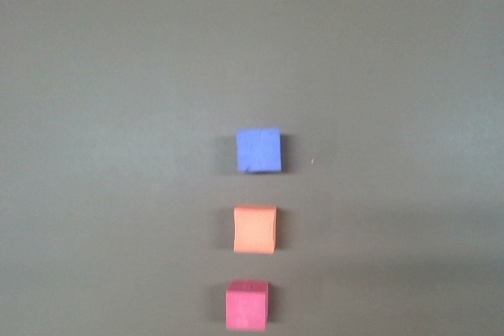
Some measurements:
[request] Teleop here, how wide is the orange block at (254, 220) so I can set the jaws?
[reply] The span of the orange block at (254, 220) from edge to edge is 59 mm.
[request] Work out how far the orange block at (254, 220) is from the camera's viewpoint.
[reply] In this image, the depth of the orange block at (254, 220) is roughly 557 mm.
